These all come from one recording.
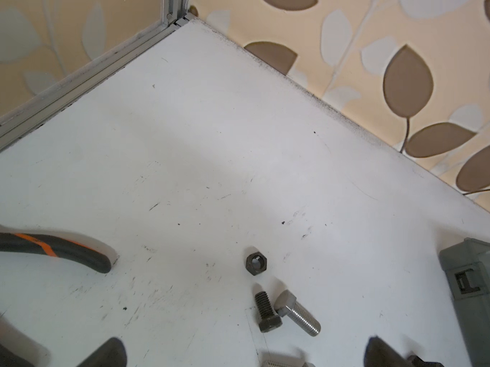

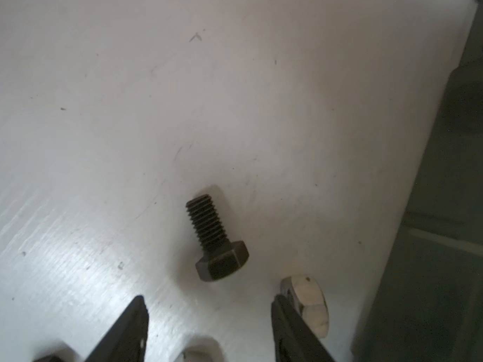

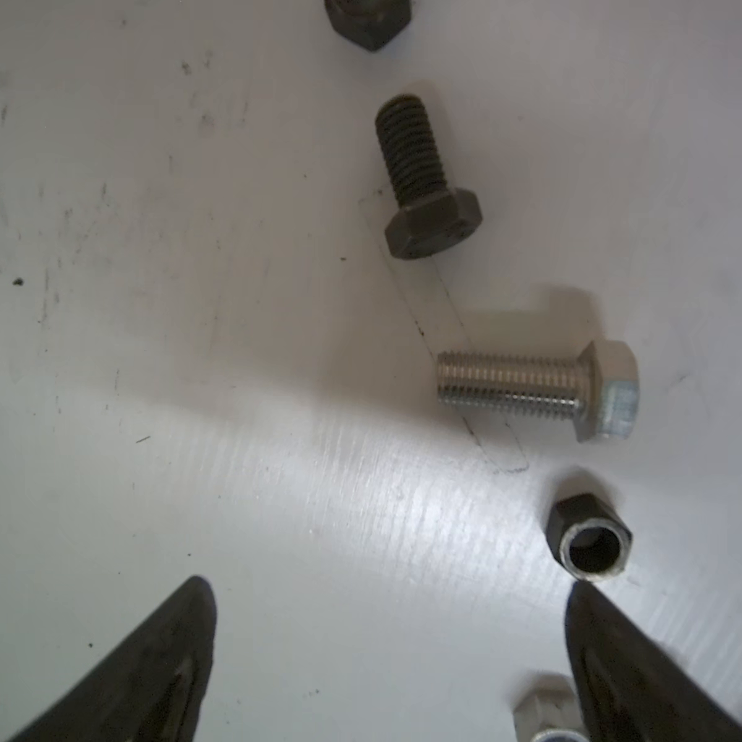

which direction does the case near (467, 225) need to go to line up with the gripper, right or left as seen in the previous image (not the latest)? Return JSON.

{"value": "left"}

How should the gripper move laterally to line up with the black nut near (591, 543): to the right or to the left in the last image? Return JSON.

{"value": "right"}

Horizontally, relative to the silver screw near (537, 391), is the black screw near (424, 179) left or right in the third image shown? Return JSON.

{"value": "left"}

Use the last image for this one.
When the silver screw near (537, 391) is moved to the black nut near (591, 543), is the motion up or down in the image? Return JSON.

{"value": "down"}

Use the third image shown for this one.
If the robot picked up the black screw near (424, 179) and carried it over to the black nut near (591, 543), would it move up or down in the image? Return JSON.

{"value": "down"}

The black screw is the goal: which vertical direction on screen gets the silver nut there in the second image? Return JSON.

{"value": "up"}

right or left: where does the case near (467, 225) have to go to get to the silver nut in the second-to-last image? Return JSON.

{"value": "left"}

